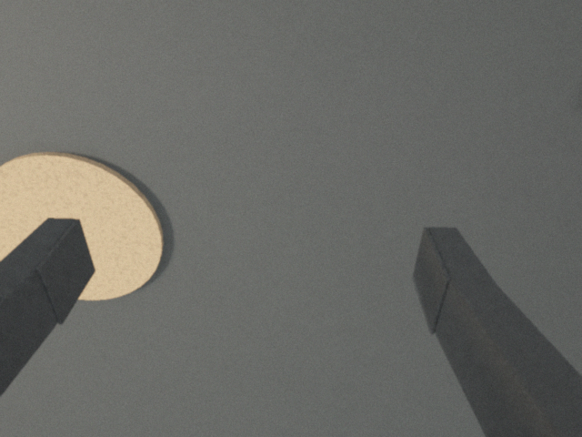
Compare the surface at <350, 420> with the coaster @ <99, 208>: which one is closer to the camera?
The coaster @ <99, 208>
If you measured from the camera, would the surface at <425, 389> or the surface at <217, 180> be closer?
The surface at <217, 180>
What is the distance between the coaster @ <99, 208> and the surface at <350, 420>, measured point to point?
Roughly 25 cm
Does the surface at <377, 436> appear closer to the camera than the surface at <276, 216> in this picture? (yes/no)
No
